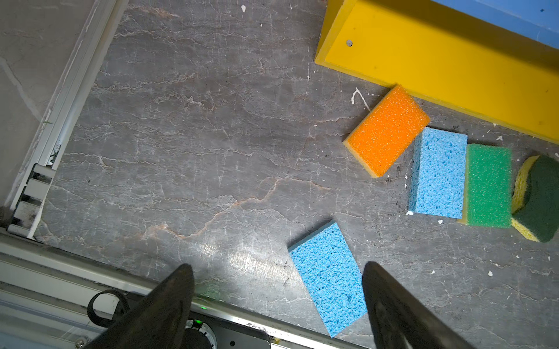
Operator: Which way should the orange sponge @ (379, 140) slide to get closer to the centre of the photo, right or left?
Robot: left
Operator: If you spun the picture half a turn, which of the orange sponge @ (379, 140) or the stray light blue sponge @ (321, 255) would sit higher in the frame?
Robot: the stray light blue sponge
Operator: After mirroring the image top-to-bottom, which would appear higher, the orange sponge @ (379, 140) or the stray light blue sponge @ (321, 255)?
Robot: the stray light blue sponge
